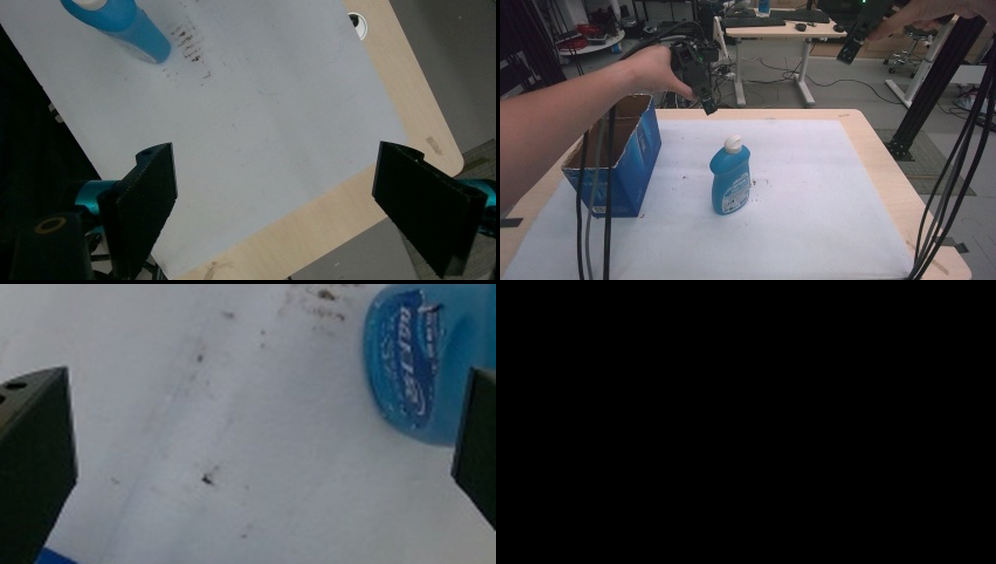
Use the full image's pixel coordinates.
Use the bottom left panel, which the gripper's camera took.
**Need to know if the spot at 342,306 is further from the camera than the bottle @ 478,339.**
Yep.

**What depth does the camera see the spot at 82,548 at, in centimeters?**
33.1 cm.

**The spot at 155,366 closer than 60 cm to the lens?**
Yep.

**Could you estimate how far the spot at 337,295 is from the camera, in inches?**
12.4 in.

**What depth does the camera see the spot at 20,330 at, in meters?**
0.312 m.

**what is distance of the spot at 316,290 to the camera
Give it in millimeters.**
314 mm.

